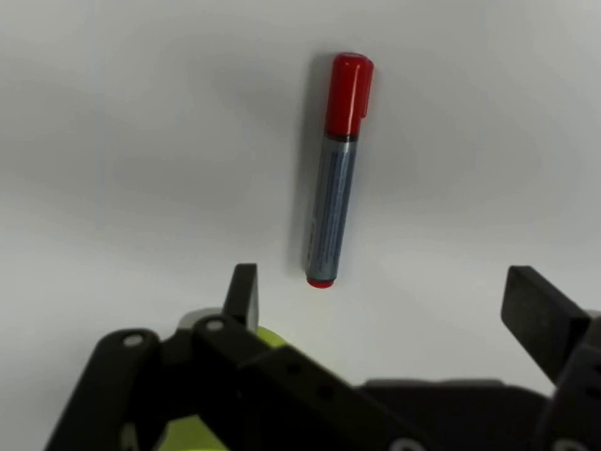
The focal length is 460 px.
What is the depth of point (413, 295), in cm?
28.9
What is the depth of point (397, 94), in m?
0.232
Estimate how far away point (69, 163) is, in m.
0.258
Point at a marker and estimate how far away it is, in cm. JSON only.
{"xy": [352, 66], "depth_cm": 21.3}
